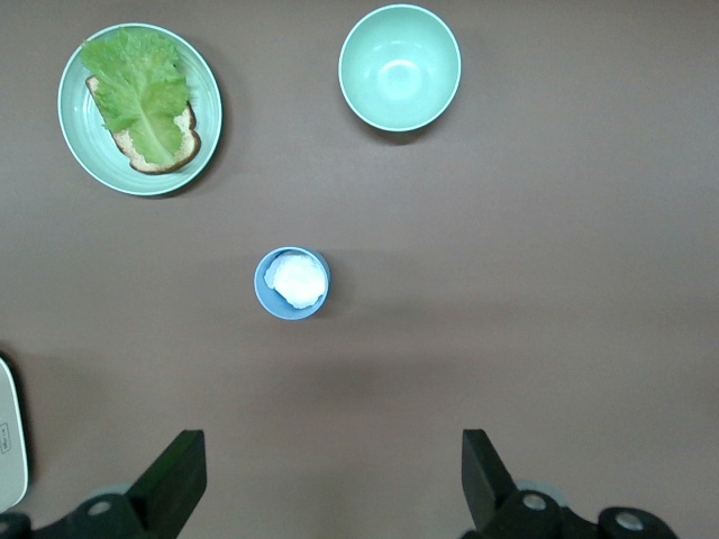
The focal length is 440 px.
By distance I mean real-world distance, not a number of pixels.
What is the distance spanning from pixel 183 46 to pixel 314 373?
0.434 metres

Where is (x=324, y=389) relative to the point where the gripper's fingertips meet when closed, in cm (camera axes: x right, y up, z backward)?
(-4.2, -9.2, -42.1)

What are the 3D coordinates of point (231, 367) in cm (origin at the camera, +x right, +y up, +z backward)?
(-17.6, -12.6, -58.5)

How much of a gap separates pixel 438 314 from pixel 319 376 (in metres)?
0.178

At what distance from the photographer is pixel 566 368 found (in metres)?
0.572

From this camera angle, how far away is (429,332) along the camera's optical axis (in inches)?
22.45

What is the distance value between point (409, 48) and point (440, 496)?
585 millimetres

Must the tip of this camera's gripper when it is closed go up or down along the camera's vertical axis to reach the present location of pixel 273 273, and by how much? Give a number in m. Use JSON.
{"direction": "up", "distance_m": 0.063}

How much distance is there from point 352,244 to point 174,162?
0.779 feet

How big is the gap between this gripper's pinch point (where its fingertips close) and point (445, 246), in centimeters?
41.8

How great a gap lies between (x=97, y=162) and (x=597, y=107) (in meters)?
0.621

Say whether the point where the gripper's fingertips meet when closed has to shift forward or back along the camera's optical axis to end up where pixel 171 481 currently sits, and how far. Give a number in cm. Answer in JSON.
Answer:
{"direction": "back", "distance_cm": 4.1}

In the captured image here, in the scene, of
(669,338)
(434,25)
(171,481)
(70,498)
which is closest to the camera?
(171,481)

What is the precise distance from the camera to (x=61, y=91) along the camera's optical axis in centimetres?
52.4

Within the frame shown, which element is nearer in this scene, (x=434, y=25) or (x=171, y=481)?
(x=171, y=481)

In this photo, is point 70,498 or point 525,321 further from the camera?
point 70,498

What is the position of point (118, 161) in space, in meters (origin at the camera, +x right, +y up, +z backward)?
(-0.308, 0.143, -0.544)

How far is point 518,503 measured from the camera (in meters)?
0.104

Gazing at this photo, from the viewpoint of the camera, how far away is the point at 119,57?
0.506 metres

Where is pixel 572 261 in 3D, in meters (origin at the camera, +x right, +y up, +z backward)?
(0.267, 0.017, -0.552)

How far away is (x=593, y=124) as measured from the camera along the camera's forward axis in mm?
529

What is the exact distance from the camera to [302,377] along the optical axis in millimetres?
584

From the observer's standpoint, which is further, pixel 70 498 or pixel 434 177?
pixel 70 498

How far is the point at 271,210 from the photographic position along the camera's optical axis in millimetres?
555

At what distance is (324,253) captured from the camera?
56.0 centimetres

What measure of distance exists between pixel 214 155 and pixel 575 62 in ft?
1.501

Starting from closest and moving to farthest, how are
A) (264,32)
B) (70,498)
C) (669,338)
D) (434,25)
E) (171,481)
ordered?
(171,481)
(434,25)
(264,32)
(669,338)
(70,498)
